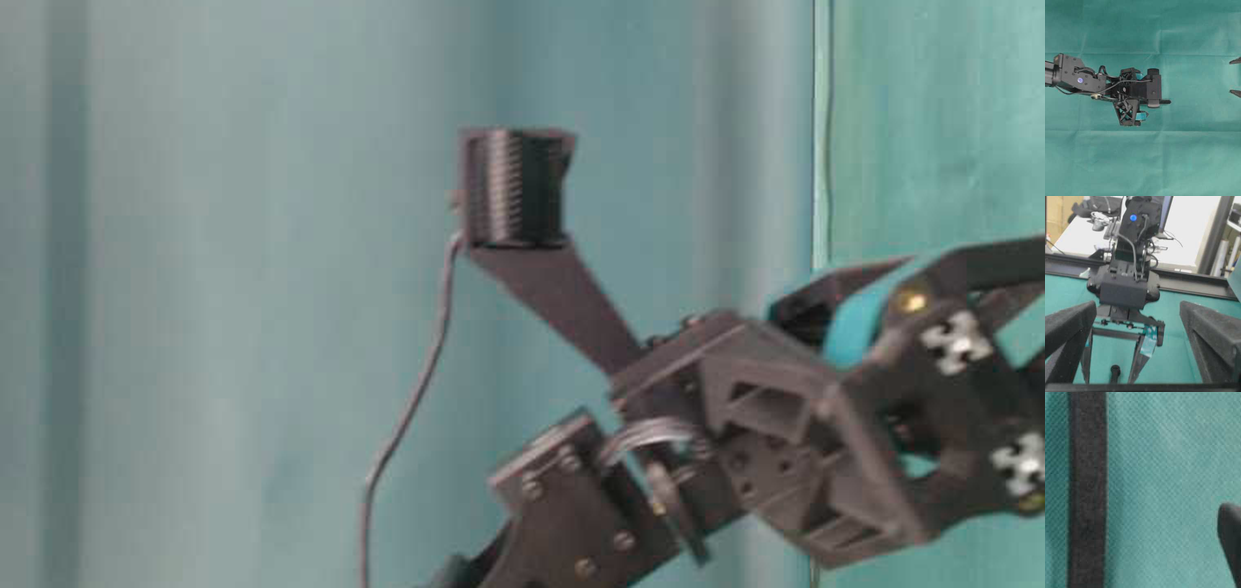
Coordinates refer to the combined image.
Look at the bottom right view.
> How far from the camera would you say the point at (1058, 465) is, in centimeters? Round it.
20 centimeters or so.
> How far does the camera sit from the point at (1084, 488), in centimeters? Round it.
Estimated at 19 centimeters.
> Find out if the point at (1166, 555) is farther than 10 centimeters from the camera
Yes.
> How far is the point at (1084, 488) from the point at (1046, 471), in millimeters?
Roughly 17 millimeters.
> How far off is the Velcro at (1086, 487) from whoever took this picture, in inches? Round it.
Depth: 7 inches.
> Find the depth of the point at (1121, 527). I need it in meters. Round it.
0.20 meters.
